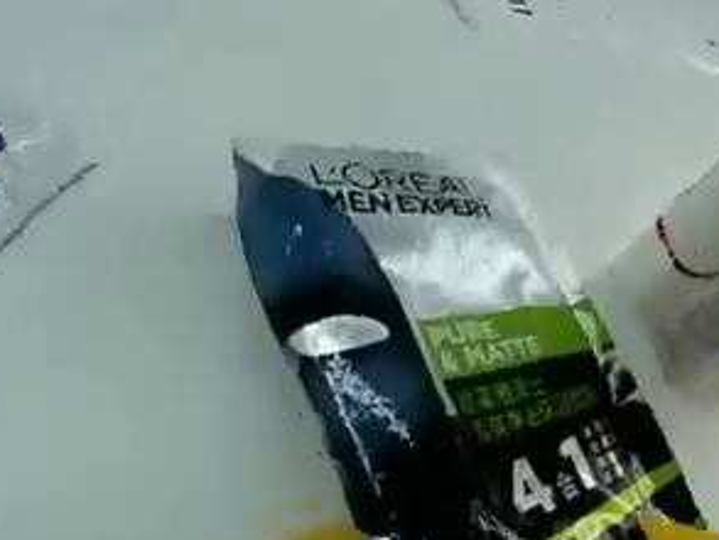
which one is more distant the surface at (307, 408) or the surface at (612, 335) surface at (612, 335)
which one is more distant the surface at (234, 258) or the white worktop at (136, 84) white worktop at (136, 84)
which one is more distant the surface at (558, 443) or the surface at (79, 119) surface at (79, 119)
